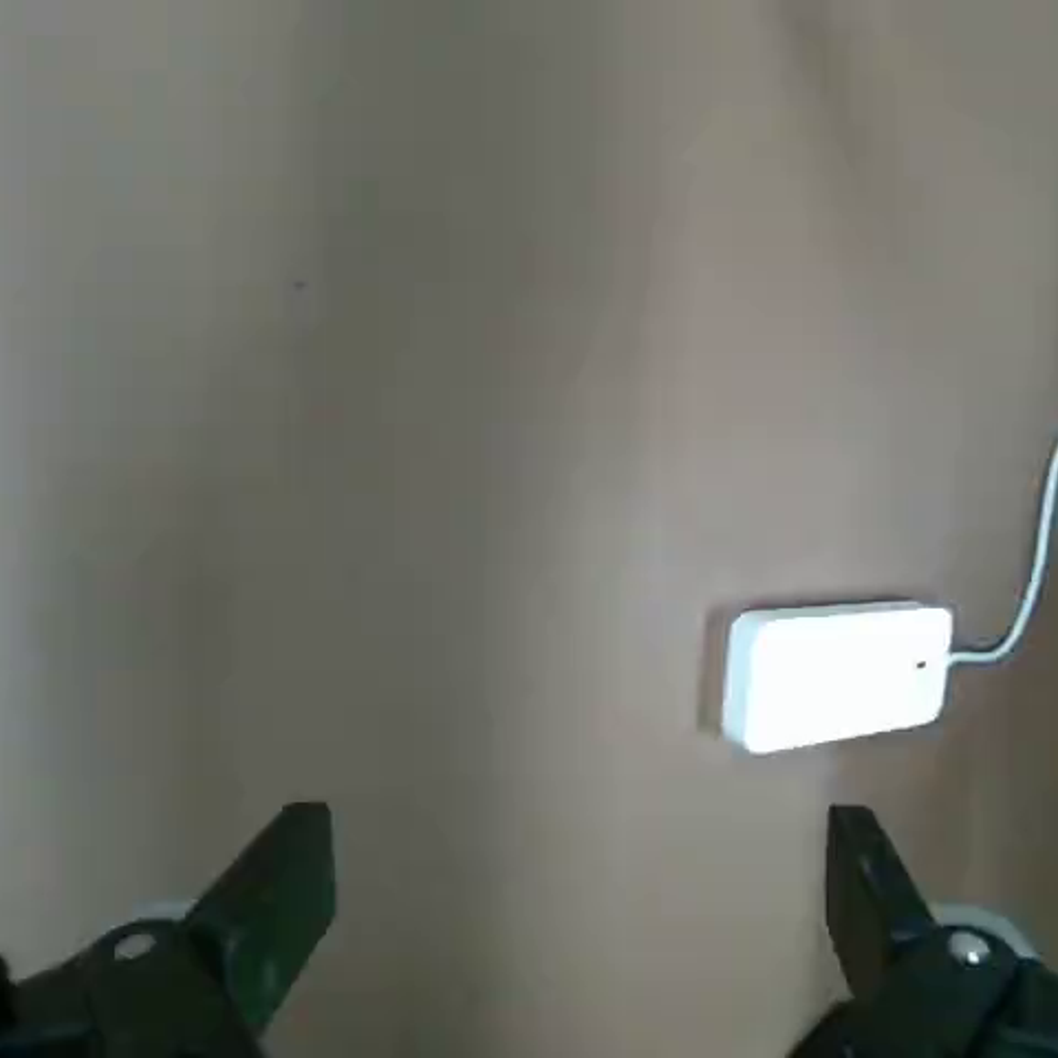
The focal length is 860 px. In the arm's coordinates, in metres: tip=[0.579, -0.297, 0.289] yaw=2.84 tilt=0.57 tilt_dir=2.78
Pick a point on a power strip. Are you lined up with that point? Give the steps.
Power strip: pixel (836, 673)
Spot straight below the gripper: (286, 569)
Offset right in the image ≈ 0.331 m
Offset up in the image ≈ -0.102 m
Image right, in the arm's axes = (cos(yaw), sin(yaw)) = (cos(2.84), sin(2.84)) = (-0.955, 0.297)
Image up, in the arm's axes = (-sin(yaw), cos(yaw)) = (-0.297, -0.955)
Move = offset right · image right + offset up · image up = 0.331 · (-0.955, 0.297) + (-0.102) · (-0.297, -0.955) = (-0.286, 0.196) m
Goal = tip + move = (0.579, -0.297) + (-0.286, 0.196) = (0.293, -0.101) m
Length of the move = √((-0.286)² + 0.196²) = 0.347 m
Lined up (within 0.02 m)? 0.347 ≥ 0.02, so no
